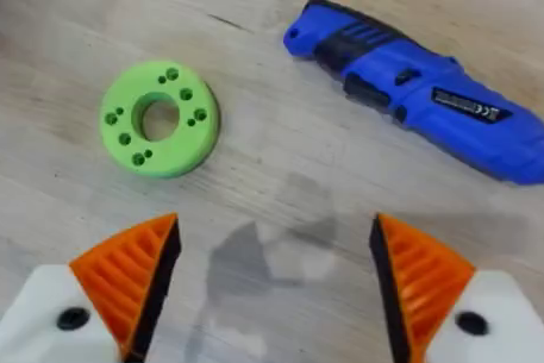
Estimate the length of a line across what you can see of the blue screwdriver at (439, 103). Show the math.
Physical span ≈ 4.9 cm
Edge pixels: (421, 136), (461, 67)
Apparent span = √((461 - 421)² + (136 - 67)²) = 80 px
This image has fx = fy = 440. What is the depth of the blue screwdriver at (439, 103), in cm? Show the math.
Distance = focal length · physical span / apparent span = 440 · 4.9 / 80 = 26.9 cm
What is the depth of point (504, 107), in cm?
26.3
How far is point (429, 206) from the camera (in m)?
0.323
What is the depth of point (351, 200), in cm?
32.9
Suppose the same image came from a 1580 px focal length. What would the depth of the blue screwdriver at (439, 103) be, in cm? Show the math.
Distance = focal length · physical span / apparent span = 1580 · 4.9 / 80 = 96.8 cm
